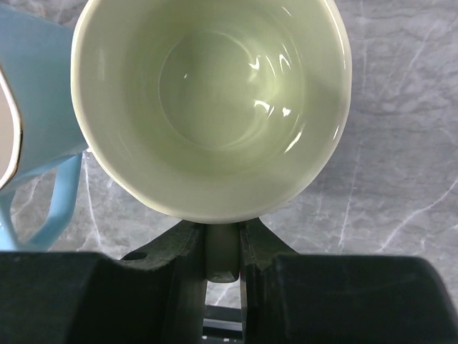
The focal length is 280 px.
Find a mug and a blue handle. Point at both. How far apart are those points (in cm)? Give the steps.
Mug: at (212, 103), depth ≈ 16.0 cm
Blue handle: at (59, 215), depth ≈ 15.5 cm
Gap across the image ≈ 10.6 cm
Depth gap = 16.0 − 15.5 = 0.5 cm
Distance = √(gap across the image² + depth gap²) = √(10.6² + 0.5²) = 10.6 cm
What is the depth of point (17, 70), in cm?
9.4
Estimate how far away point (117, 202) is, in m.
0.225
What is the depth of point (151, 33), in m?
0.119
